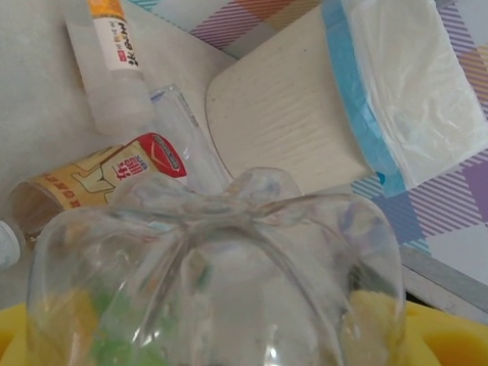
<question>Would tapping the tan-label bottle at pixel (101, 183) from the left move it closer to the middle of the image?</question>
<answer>yes</answer>
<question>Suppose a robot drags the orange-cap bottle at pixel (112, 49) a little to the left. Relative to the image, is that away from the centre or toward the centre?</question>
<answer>away from the centre</answer>
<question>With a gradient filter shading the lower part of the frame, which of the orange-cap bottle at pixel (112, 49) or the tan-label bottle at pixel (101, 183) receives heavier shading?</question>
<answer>the tan-label bottle</answer>
